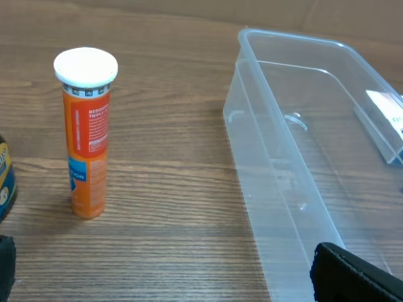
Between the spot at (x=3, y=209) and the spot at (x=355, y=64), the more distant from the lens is the spot at (x=355, y=64).
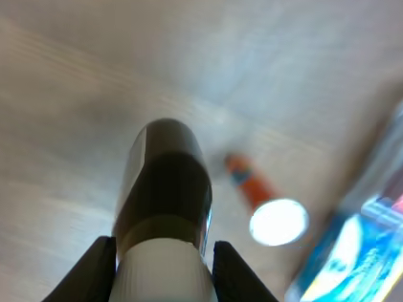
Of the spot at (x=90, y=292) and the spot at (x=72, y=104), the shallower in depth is the spot at (x=90, y=292).
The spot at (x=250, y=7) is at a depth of 33.2 cm.
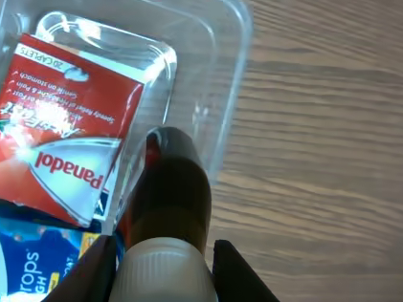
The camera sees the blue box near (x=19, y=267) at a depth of 20.0 cm.
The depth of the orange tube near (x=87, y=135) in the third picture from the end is 17.6 cm.
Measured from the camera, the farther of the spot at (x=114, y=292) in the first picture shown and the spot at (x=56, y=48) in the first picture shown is the spot at (x=56, y=48) in the first picture shown.
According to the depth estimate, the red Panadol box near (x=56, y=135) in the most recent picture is 16.0 cm from the camera.
